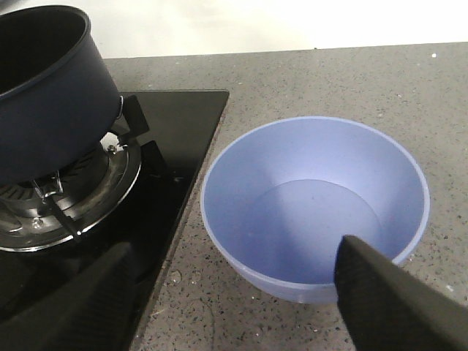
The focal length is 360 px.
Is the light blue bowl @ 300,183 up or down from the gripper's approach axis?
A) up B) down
B
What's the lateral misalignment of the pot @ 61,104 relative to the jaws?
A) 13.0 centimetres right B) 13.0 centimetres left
B
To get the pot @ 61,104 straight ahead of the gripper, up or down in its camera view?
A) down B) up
B
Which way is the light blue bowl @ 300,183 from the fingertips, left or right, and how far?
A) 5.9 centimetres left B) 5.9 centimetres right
B
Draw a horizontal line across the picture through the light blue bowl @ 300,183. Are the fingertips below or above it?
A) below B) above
A
